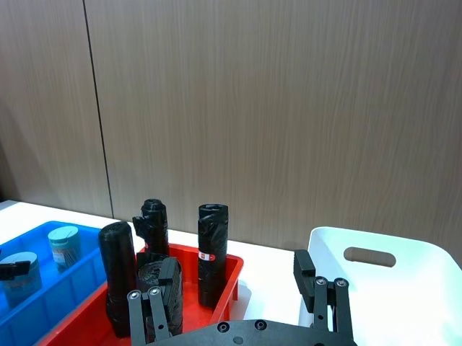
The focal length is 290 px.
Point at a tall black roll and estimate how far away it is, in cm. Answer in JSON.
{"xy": [212, 223], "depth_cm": 41.4}
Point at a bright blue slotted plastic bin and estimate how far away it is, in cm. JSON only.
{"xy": [24, 324], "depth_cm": 36.5}
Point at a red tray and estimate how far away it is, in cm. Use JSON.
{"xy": [85, 327], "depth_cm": 36.2}
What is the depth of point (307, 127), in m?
0.528
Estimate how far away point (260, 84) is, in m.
0.531
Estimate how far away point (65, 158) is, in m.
0.733
